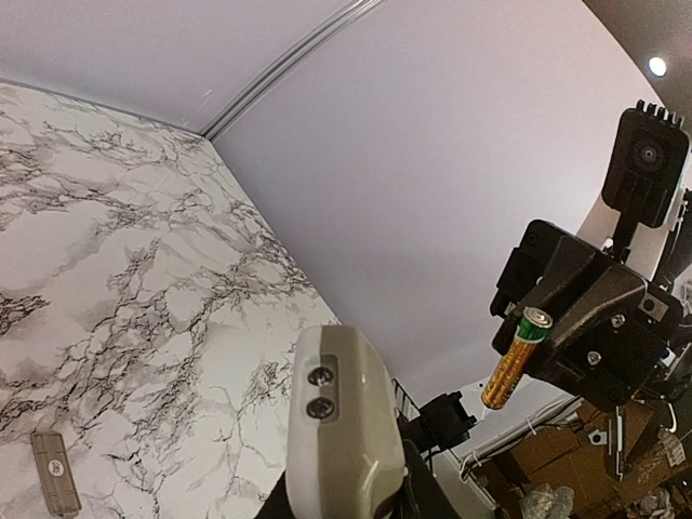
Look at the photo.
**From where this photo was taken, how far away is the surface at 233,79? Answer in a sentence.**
From the look of it, the surface at 233,79 is 69.1 cm from the camera.

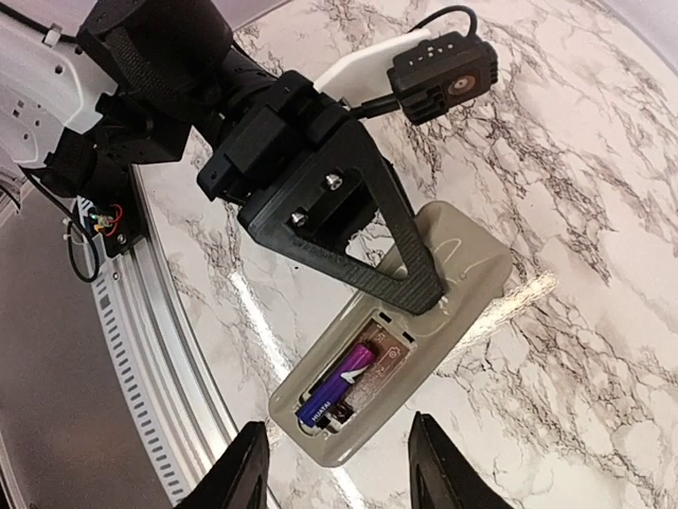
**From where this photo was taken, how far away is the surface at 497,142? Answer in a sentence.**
From the look of it, the surface at 497,142 is 33.7 cm from the camera.

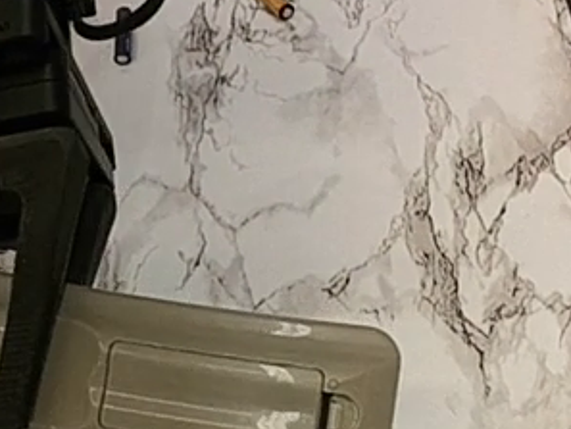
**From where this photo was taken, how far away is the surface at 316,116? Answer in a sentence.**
From the look of it, the surface at 316,116 is 32.4 cm from the camera.

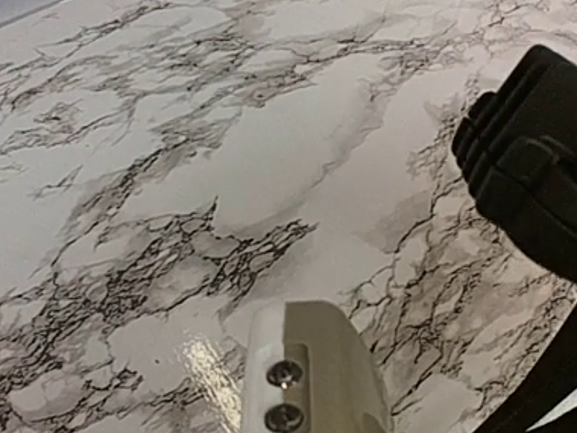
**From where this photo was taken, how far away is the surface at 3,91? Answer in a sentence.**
From the look of it, the surface at 3,91 is 33.8 cm from the camera.

